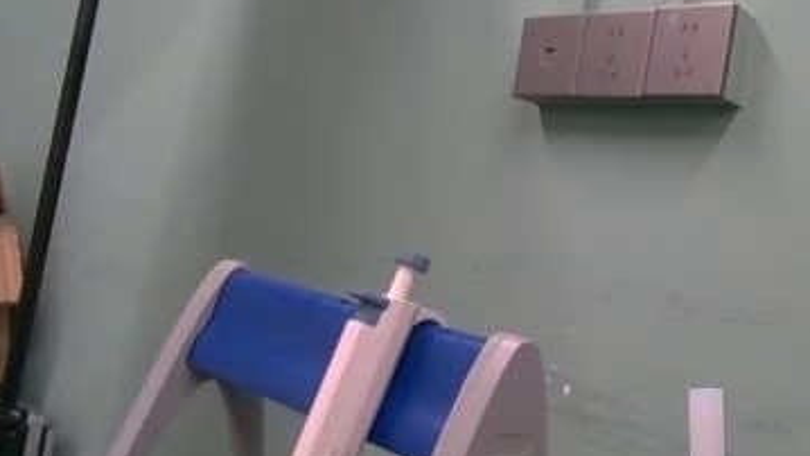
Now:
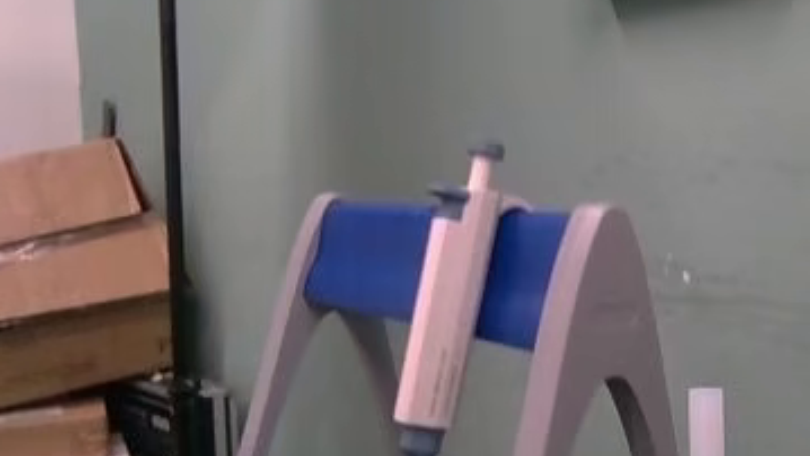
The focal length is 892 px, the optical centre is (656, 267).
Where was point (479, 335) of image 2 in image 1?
[371, 439]
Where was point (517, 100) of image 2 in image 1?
[429, 186]
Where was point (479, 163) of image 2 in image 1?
[403, 273]
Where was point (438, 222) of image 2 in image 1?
[353, 324]
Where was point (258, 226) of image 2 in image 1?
[124, 255]
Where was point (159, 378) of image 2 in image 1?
out of view
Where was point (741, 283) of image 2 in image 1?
[619, 406]
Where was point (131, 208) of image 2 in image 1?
out of view
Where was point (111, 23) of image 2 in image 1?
[4, 13]
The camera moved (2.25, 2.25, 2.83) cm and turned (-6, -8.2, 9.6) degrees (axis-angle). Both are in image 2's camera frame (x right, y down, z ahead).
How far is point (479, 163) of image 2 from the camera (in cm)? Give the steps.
In image 1: (403, 273)
Lens distortion: small
Corrected for the turn = (403, 273) rotated by (6, 8.2, -9.6) degrees = (532, 211)
Parallax in x = 532 − 479 = 53 px
Pixels from centre = 532 − 656 = -124 px
Depth = (focal length × move right − pixels from centre × move ahead) / parallax = (892 × 2.25 − (-124) × 2.83) / 53 = (2007 − (-350.92)) / 53 = 2357.92 / 53 = 44.5 cm
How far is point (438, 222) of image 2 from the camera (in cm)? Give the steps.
In image 1: (353, 324)
Lens distortion: small
Corrected for the turn = (353, 324) rotated by (6, 8.2, -9.6) degrees = (495, 268)
Parallax in x = 495 − 438 = 57 px
Pixels from centre = 495 − 656 = -161 px
Depth = (focal length × move right − pixels from centre × move ahead) / parallax = (892 × 2.25 − (-161) × 2.83) / 57 = (2007 − (-455.63)) / 57 = 2462.63 / 57 = 43.2 cm
